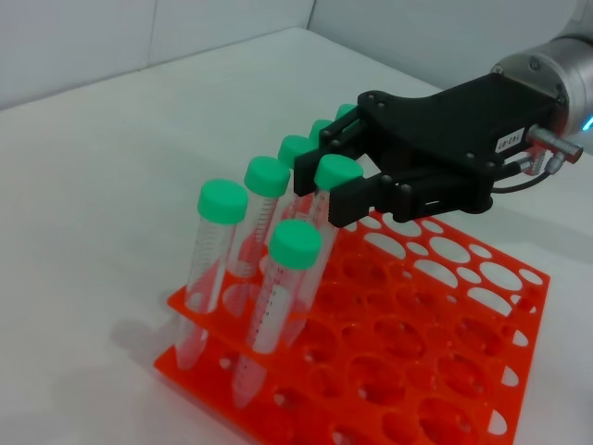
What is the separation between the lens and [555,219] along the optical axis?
1.922ft

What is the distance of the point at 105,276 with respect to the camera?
344 mm

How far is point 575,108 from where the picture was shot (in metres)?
0.309

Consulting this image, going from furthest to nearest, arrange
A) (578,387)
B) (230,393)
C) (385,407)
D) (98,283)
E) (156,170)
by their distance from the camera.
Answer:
(156,170), (578,387), (98,283), (230,393), (385,407)

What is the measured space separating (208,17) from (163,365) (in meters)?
0.465

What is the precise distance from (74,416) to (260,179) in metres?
0.142

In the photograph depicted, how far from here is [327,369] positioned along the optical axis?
0.868 feet

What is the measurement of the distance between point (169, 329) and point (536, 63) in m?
0.255

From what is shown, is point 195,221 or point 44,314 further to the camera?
point 195,221

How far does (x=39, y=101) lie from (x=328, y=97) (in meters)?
0.328

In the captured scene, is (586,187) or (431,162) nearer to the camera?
(431,162)

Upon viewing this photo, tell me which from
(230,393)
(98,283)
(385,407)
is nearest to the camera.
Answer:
(385,407)

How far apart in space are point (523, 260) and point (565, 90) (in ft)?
0.752

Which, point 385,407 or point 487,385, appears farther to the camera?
point 487,385

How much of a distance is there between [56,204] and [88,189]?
2.8cm

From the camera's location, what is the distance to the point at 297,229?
0.235m

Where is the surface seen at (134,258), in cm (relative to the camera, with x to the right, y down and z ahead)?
(-10.0, 2.1, 36.4)

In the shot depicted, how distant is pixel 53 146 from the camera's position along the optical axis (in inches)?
17.19

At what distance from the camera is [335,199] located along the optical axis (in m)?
0.249

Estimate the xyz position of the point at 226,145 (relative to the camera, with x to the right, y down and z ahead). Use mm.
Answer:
(-58, -73, 516)

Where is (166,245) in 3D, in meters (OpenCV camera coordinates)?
(-0.084, 0.014, 0.383)

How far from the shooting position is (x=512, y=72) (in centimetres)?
32.6

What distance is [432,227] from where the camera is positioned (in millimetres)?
433
